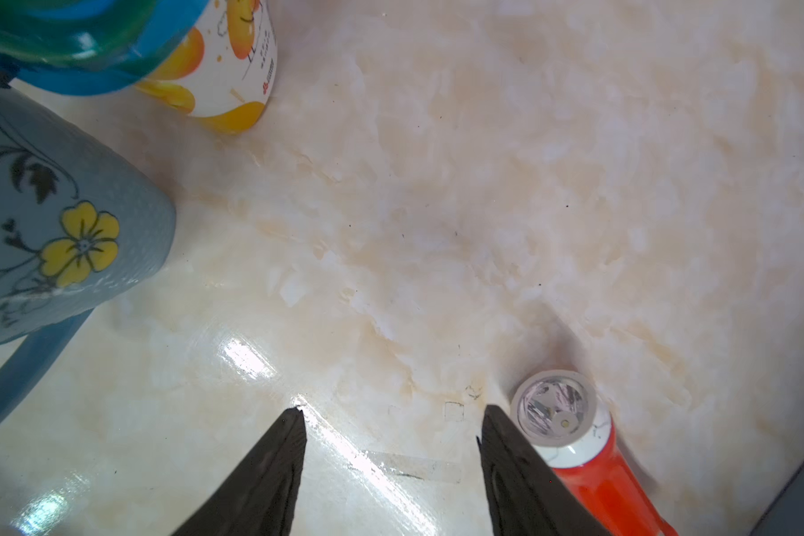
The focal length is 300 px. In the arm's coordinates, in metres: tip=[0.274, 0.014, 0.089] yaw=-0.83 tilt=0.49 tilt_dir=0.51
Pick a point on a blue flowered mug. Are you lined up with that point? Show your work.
Blue flowered mug: at (64, 222)
Spot straight below the gripper: (370, 352)
Gap right in the picture ≈ -0.091 m
Gap up in the picture ≈ 0.060 m
Picture right, in the arm's axes = (cos(yaw), sin(yaw)) = (cos(-0.83), sin(-0.83)) = (0.675, -0.738)
Picture up, in the arm's axes = (-sin(yaw), cos(yaw)) = (0.738, 0.675)
Move = gap right × picture right + gap up × picture up = -0.091 × (0.675, -0.738) + 0.060 × (0.738, 0.675) = (-0.017, 0.108) m
Goal = tip + move = (0.274, 0.014) + (-0.017, 0.108) = (0.257, 0.122) m
Length of the move = √((-0.017)² + 0.108²) = 0.109 m
Lined up (within 0.02 m)? 0.109 ≥ 0.02, so no
